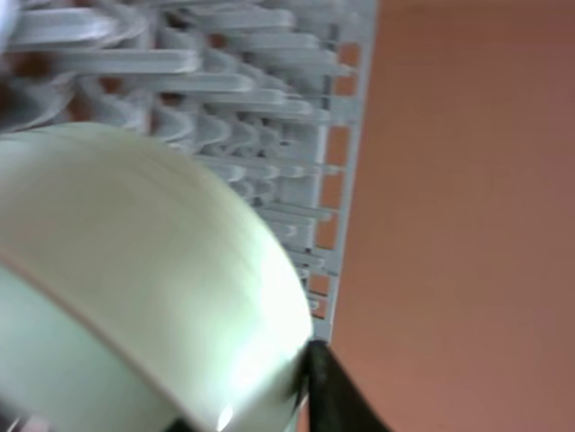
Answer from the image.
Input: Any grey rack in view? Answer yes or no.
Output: yes
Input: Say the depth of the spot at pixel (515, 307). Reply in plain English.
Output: The depth is 51.0 cm.
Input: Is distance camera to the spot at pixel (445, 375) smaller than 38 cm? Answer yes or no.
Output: no
